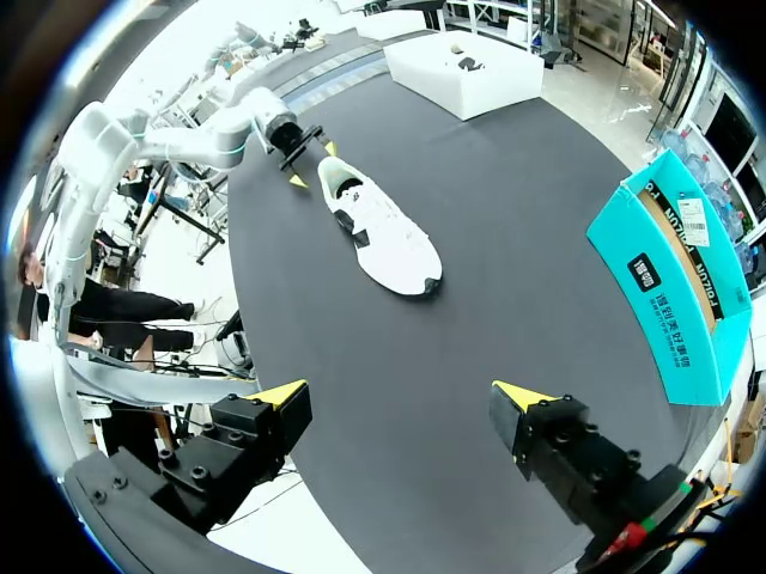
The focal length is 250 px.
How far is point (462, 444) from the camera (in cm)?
32.4
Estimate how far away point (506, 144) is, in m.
0.454
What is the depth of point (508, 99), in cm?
47.3
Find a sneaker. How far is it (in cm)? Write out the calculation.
Location: (397, 256)
Edge pixels: (355, 248), (397, 207)
Apparent size = sqrt((397 - 355)^2 + (248 - 207)^2) = 59 px
True size: about 9.7 cm
Distance from the camera = focal length * true size / apparent size = 250 * 9.7 / 59 = 41.1 cm
